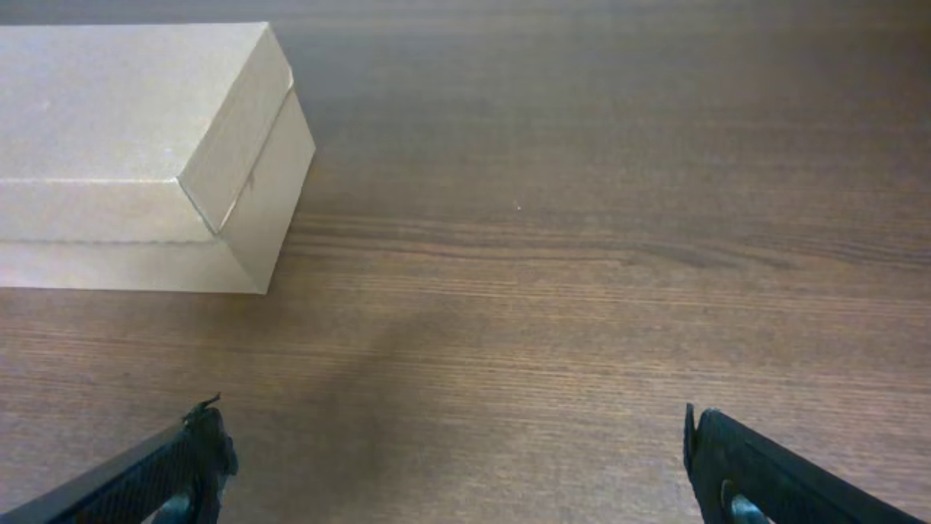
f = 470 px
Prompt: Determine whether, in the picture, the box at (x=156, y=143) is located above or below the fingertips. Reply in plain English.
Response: The box at (x=156, y=143) appears above the fingertips in the picture.

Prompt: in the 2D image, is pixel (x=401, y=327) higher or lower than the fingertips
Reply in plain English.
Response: Pixel (x=401, y=327) is higher in the 2D image.

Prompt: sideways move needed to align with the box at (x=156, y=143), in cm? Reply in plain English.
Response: Roughly 14.3 cm to the left for the box at (x=156, y=143).

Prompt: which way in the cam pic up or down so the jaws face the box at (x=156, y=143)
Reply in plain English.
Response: Go up.

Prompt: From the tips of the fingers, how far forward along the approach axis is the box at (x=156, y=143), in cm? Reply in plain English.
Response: The box at (x=156, y=143): 14.8 cm.

